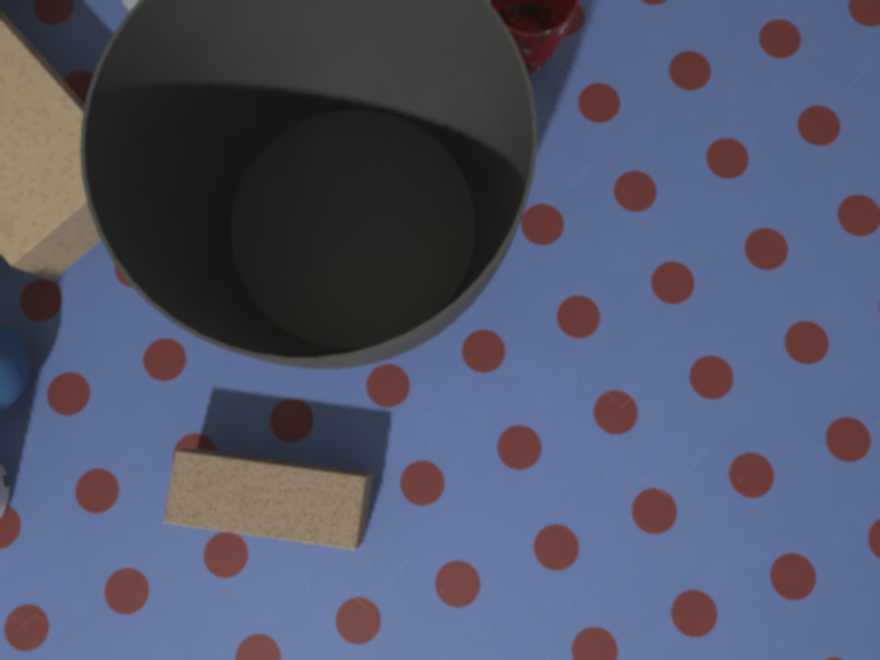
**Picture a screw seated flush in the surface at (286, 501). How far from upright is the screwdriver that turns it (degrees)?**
0

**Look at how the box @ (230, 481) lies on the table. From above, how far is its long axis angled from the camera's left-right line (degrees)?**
8

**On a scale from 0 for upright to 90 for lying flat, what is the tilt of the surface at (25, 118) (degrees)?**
90

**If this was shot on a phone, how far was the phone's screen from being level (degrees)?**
8

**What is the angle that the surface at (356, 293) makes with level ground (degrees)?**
0

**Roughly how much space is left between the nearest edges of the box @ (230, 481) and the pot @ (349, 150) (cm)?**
5.5

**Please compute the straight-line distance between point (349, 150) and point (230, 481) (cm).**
20.1

